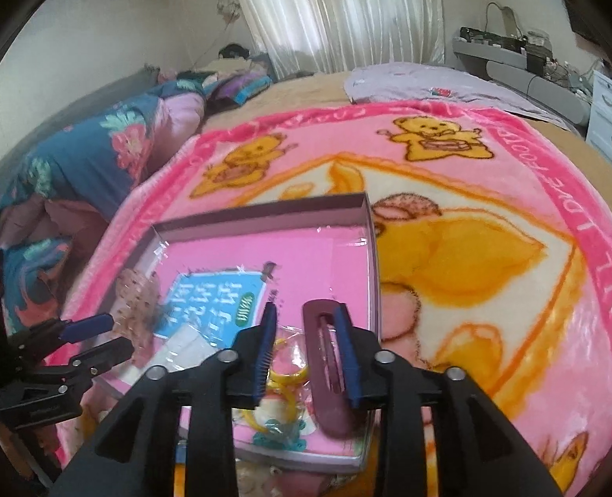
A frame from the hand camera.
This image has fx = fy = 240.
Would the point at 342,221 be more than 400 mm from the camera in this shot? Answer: nope
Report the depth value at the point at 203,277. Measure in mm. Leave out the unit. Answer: 250
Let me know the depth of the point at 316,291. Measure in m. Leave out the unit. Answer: 0.206
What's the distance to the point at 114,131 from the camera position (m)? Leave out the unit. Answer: 0.389
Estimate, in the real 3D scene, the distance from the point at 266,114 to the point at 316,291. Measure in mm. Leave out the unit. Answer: 751
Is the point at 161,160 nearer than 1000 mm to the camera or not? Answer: yep
